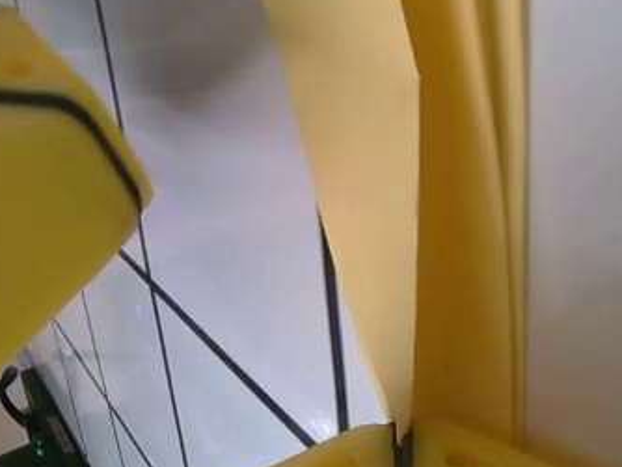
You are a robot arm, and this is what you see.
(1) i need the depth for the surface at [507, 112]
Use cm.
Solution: Depth: 7.4 centimetres.
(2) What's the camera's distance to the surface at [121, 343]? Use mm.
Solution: I'd say 275 millimetres.
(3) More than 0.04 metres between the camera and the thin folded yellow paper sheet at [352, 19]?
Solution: Yes
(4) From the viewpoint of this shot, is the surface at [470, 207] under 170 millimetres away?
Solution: Yes
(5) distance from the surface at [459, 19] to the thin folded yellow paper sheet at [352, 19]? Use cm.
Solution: Best guess: 1.7 centimetres.
